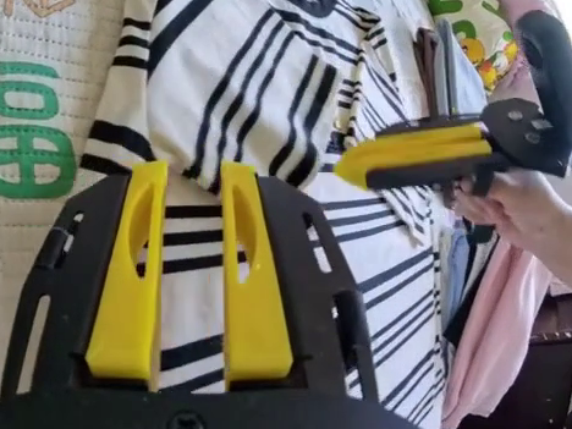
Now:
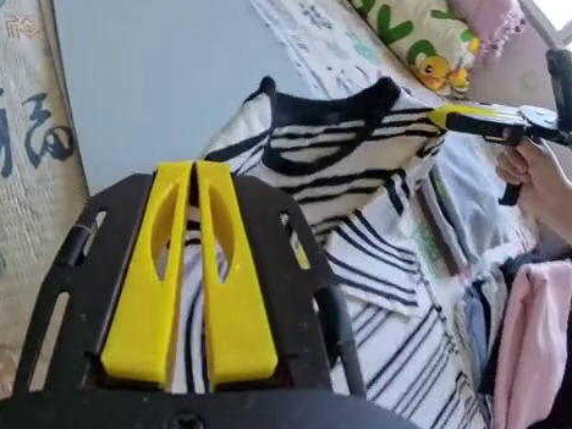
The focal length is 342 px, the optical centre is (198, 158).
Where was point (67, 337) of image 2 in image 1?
on the gripper
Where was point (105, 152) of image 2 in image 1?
out of view
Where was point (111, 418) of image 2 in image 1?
on the gripper
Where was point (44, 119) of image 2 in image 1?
out of view
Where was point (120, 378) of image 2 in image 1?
on the gripper
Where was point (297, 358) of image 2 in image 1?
on the gripper
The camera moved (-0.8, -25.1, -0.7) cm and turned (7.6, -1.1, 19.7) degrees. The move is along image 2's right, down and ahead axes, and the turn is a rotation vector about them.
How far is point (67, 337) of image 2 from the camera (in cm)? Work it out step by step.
Same point in image 1: it moves with the camera, so can't triangulate
Estimated depth ~ 6.4 cm
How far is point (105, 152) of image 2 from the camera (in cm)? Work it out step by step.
Same point in image 1: out of view, so can't triangulate
Estimated depth ~ 37.5 cm
